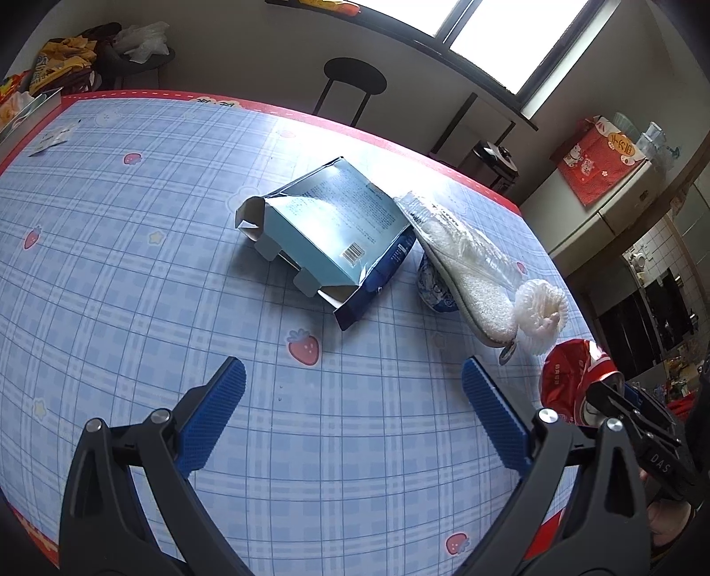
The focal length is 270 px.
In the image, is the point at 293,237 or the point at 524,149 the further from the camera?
the point at 524,149

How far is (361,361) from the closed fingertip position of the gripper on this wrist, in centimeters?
9.1

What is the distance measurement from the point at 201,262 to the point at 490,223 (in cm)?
46.3

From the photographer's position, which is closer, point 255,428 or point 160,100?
point 255,428

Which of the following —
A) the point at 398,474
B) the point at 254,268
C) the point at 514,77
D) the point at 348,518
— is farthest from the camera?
the point at 514,77

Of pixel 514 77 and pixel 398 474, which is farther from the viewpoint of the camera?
pixel 514 77

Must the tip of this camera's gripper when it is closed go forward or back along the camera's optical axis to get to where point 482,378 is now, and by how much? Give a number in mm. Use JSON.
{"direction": "back", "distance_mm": 39}

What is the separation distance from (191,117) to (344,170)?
263mm

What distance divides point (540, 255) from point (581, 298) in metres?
3.042

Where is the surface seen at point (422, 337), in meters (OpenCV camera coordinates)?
(0.064, 0.051, 0.255)

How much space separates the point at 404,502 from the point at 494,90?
1749 millimetres

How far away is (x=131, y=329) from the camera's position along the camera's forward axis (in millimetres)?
149

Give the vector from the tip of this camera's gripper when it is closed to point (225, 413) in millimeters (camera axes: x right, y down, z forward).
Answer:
(-49, 14, -43)

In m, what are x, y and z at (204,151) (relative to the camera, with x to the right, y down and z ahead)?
(-0.185, -0.164, 0.270)

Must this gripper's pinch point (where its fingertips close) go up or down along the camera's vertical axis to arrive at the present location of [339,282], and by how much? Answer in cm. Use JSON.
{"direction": "up", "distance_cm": 3.6}

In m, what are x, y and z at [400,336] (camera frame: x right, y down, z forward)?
(0.041, 0.047, 0.245)

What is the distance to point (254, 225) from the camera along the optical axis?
217 mm

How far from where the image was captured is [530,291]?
244mm

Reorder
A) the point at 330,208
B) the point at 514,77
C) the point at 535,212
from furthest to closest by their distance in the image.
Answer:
the point at 535,212, the point at 514,77, the point at 330,208

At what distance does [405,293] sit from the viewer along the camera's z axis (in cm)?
27.6

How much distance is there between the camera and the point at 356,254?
0.247 m

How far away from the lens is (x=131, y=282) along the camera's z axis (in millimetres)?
166

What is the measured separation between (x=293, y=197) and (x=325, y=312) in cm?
10.8

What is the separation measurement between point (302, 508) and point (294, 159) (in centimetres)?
36.9

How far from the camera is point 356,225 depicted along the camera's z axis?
266 mm

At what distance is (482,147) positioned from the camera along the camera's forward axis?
3.507 feet

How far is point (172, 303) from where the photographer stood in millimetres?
175
